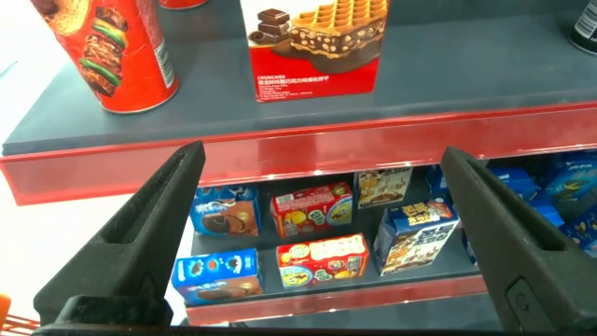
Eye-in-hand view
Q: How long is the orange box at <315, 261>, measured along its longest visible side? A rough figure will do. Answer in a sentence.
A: It's about 139 mm long.
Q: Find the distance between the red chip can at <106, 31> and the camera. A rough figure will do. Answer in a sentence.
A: It's about 193 mm away.
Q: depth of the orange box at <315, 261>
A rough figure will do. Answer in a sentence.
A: It's roughly 466 mm from the lens.
